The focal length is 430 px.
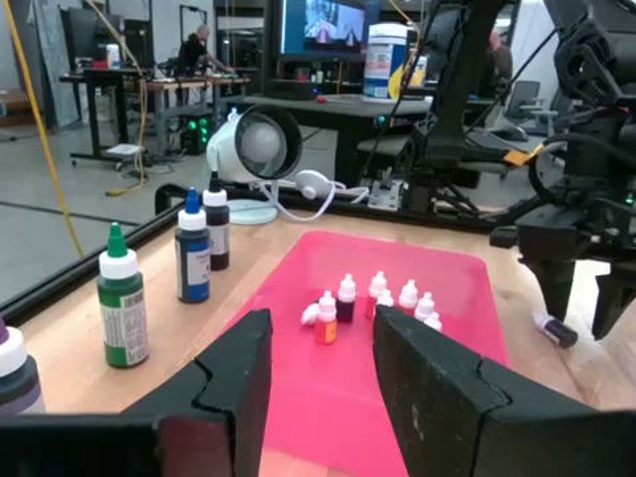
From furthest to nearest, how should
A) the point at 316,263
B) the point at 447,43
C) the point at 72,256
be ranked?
the point at 72,256 > the point at 447,43 > the point at 316,263

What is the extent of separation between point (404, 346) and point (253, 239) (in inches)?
21.37

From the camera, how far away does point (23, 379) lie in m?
0.21

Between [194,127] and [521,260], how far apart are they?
12.751ft

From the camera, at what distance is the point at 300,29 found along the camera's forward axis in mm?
1201

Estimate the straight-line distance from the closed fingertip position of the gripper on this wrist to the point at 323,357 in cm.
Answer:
27.8

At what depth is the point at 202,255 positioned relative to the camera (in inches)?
16.49

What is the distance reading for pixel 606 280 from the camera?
39.2 centimetres

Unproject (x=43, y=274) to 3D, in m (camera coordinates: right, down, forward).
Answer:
(-1.378, 0.182, 2.022)

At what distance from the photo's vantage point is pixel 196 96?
394.7cm

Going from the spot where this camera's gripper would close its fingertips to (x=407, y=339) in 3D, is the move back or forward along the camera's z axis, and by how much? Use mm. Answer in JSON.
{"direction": "back", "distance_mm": 25}

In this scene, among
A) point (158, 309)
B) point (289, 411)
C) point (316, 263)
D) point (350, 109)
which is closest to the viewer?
point (289, 411)

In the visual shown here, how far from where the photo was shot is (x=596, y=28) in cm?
39.2

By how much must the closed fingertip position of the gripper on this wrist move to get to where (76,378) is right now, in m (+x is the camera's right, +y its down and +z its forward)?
(-0.191, 0.090, 0.209)

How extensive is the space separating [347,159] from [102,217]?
81.59 inches

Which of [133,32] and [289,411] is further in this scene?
[133,32]

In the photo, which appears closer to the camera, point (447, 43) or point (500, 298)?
point (500, 298)

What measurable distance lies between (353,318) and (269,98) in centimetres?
89.9

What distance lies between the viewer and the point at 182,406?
58 mm

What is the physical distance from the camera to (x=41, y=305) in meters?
0.40

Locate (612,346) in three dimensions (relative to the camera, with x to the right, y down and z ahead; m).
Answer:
(0.282, 0.104, 0.435)

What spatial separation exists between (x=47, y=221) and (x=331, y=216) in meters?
2.65

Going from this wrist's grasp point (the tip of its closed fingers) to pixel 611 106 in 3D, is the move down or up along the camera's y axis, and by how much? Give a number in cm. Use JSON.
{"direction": "up", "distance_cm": 13.0}

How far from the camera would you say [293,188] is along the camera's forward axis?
2.535ft

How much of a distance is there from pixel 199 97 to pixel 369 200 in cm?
362.9

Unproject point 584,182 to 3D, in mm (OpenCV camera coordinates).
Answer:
(233, -49, 397)

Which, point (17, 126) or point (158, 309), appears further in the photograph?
point (17, 126)
